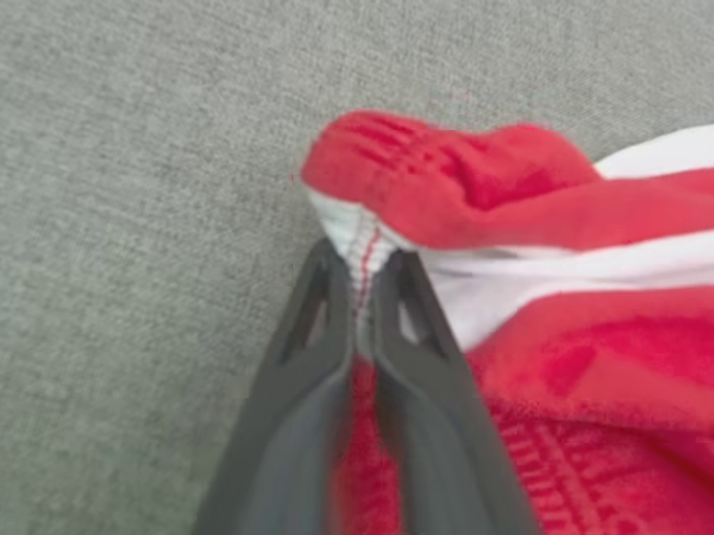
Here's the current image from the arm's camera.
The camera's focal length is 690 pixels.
**how far away is pixel (475, 90) from the camera in this shot
Report lengths in cm. Digits only.**
15.7

**what is distance of pixel (73, 104) to the camera
Report lengths in cm. Digits only.**
12.4

**Report the depth value at pixel (27, 172). Report lengths in cm. Digits only.**
11.7

**What distance is pixel (203, 69) from the camera at in cm? Digits only.**
13.5

**Checking: how far is pixel (141, 372) from my camera right now in cm? Digits only.**
11.2

